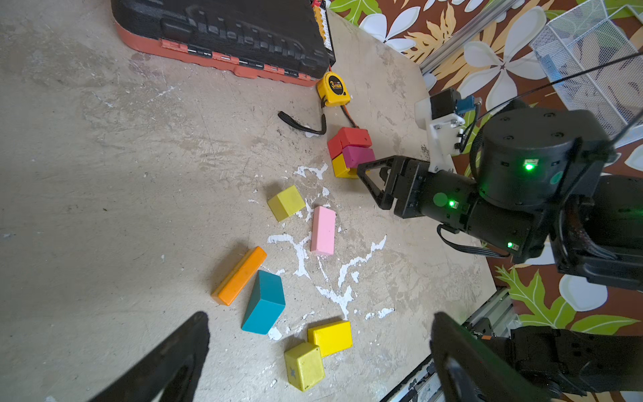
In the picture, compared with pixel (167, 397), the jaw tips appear higher.
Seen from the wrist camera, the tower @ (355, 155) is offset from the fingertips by 5.9cm to the right.
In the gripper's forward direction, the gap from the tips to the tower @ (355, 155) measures 28.3cm.
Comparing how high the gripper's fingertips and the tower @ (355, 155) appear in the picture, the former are lower.
